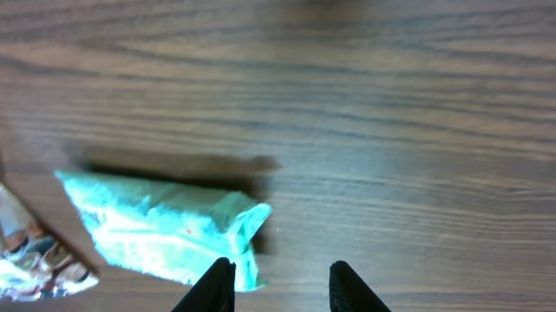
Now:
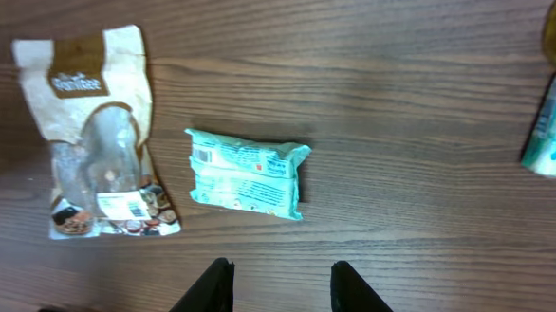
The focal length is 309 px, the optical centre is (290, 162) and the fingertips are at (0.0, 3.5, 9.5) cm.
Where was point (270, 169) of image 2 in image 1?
[208, 239]
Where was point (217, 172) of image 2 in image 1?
[124, 236]
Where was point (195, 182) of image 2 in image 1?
[95, 243]
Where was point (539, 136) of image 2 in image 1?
out of view
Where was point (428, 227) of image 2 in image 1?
[444, 281]
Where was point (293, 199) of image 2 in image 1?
[249, 274]
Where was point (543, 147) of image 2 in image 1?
out of view
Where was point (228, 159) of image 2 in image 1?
[136, 219]
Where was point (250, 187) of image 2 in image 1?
[181, 253]
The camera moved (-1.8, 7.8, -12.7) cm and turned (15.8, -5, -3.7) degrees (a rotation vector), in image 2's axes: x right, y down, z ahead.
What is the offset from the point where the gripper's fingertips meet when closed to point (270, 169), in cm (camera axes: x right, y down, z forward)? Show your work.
Same point in image 1: (208, 239)
Lens distortion: small
Without the rotation = (208, 239) rotated by (-15.8, 5, 3.7) degrees = (221, 331)
Parallax in y = 331 − 169 = 162 px
Pixels from centre = 331 − 162 = 169 px
Depth = (focal length × move down − pixels from centre × move ahead) / parallax = (309 × 7.8 − 169 × (-12.7)) / 162 = (2410.2 − (-2146.3)) / 162 = 4556.5 / 162 = 28.1 cm
Right of the camera = (x − centre x) × depth / focal length = (270 − 290) × 28.1 / 309 = -1.8 cm
Down from the camera = (y − centre y) × depth / focal length = (169 − 162) × 28.1 / 309 = 0.6 cm
Offset = (right, down, depth) − fingertips = (-1.8, 0.6, 28.1) − (0.0, 3.5, 9.5) = (-1.8, -2.9, 18.6) cm
Between the fingers? no
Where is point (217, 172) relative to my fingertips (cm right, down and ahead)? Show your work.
Same point in image 1: (124, 236)
Lens distortion: small
Without the rotation = (124, 236) rotated by (-15.8, 5, 3.7) degrees = (135, 318)
Parallax in y = 318 − 172 = 146 px
Pixels from centre = 318 − 162 = 156 px
Depth = (focal length × move down − pixels from centre × move ahead) / parallax = (309 × 7.8 − 156 × (-12.7)) / 146 = (2410.2 − (-1981.2)) / 146 = 4391.4 / 146 = 30.1 cm
Right of the camera = (x − centre x) × depth / focal length = (217 − 290) × 30.1 / 309 = -7.1 cm
Down from the camera = (y − centre y) × depth / focal length = (172 − 162) × 30.1 / 309 = 1.0 cm
Offset = (right, down, depth) − fingertips = (-7.1, 1.0, 30.1) − (0.0, 3.5, 9.5) = (-7.1, -2.5, 20.6) cm
Between the fingers? no
